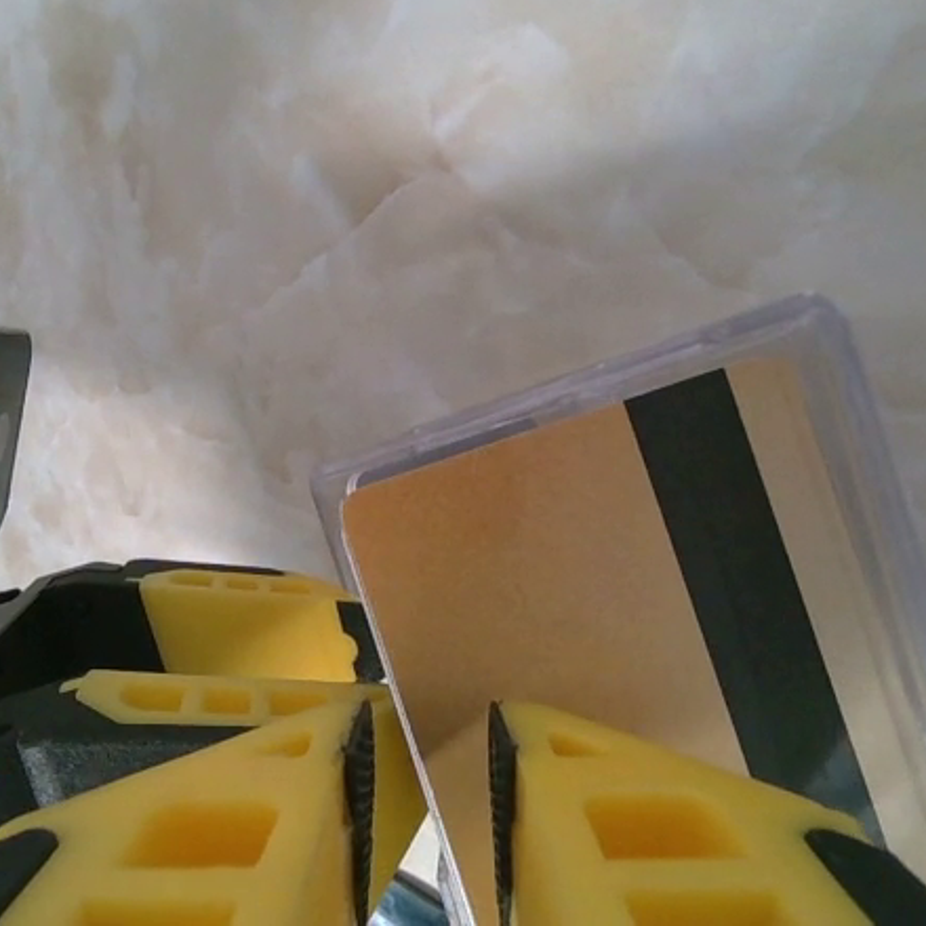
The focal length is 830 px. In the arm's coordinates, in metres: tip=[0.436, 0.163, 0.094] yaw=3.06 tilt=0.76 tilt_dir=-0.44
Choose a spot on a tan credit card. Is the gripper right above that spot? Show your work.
Tan credit card: pixel (596, 550)
Spot straight below the gripper: (433, 742)
Offset right in the image ≈ 0.012 m
Offset up in the image ≈ 0.022 m
Image right, in the arm's axes = (cos(yaw), sin(yaw)) = (cos(3.06), sin(3.06)) = (-0.997, 0.082)
Image up, in the arm's axes = (-sin(yaw), cos(yaw)) = (-0.082, -0.997)
Move = offset right × image right + offset up × image up = 0.012 × (-0.997, 0.082) + 0.022 × (-0.082, -0.997) = (-0.014, -0.021) m
Target = tip + move = (0.436, 0.163) + (-0.014, -0.021) = (0.422, 0.142) m
Length of the move = √((-0.014)² + (-0.021)²) = 0.025 m
Lined up (within 0.02 m)? 0.025 ≥ 0.02, so no
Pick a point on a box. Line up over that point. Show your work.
Box: pixel (828, 337)
Spot straight below the gripper: (433, 742)
Offset right in the image ≈ 0.016 m
Offset up in the image ≈ 0.041 m
Image right, in the arm's axes = (cos(yaw), sin(yaw)) = (cos(3.06), sin(3.06)) = (-0.997, 0.082)
Image up, in the arm's axes = (-sin(yaw), cos(yaw)) = (-0.082, -0.997)
Move = offset right × image right + offset up × image up = 0.016 × (-0.997, 0.082) + 0.041 × (-0.082, -0.997) = (-0.019, -0.040) m
Target = tip + move = (0.436, 0.163) + (-0.019, -0.040) = (0.417, 0.123) m
Length of the move = √((-0.019)² + (-0.040)²) = 0.044 m
Lined up to begin with (within 0.02 m)? 0.044 ≥ 0.02, so no
